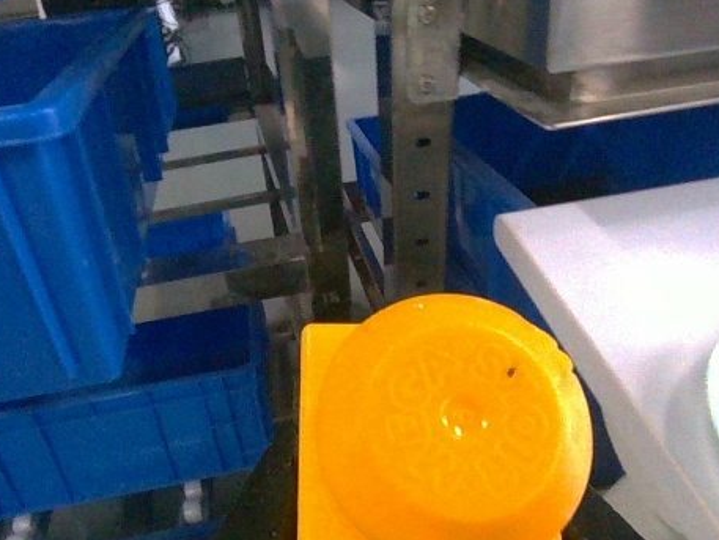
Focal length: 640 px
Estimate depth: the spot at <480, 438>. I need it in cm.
6.5 cm
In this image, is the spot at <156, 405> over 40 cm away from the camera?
yes
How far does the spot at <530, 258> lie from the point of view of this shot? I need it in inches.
16.1 in
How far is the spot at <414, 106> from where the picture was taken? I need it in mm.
505 mm
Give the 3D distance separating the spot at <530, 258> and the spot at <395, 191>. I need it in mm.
172 mm
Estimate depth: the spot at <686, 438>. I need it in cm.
28.6 cm
